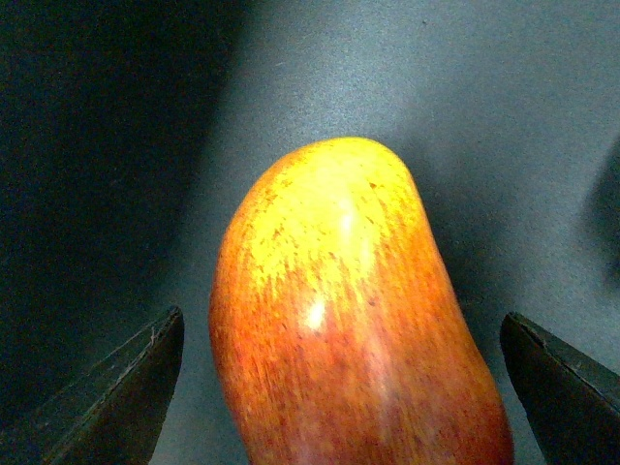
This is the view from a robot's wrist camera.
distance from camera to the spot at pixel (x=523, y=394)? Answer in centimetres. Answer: approx. 9.1 centimetres
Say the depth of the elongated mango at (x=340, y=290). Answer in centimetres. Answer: approx. 7.1 centimetres
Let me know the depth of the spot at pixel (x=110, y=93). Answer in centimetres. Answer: approx. 13.3 centimetres
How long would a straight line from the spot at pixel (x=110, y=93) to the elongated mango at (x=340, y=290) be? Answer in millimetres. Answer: approx. 114 millimetres
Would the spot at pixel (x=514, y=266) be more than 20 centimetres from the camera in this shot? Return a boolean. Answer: false
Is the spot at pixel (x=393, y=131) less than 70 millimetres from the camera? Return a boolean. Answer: false
